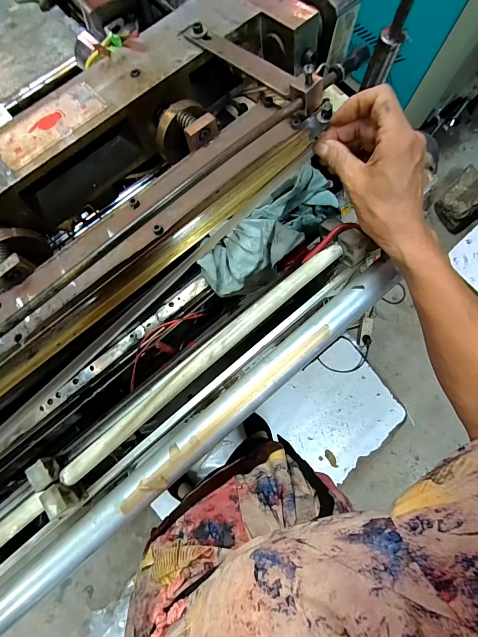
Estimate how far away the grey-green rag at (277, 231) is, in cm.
47.9
